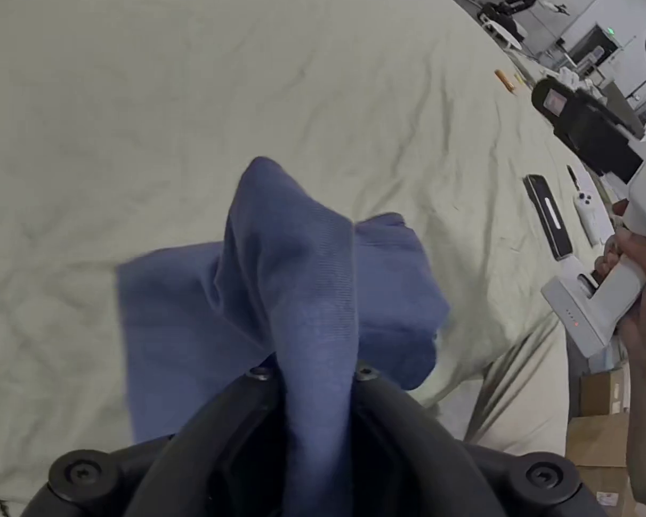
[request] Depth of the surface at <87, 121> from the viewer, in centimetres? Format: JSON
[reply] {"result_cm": 22.8}
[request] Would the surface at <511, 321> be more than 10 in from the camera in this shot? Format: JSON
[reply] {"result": true}
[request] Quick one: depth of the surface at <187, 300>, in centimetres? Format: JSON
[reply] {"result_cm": 22.6}
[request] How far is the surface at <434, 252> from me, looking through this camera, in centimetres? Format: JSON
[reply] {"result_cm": 33.0}
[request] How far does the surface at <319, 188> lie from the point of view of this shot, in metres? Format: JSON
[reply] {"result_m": 0.306}
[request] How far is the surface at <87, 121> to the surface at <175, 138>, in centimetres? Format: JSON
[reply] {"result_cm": 10.6}
